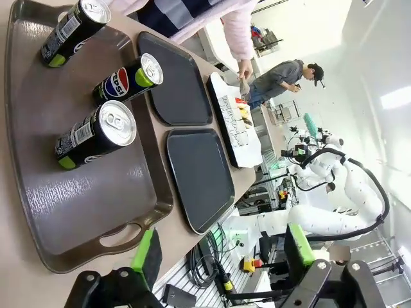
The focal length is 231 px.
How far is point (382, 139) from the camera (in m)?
3.108
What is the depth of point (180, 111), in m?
0.606
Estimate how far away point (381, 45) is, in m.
2.417
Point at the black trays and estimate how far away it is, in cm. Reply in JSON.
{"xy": [199, 176], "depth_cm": 62.4}
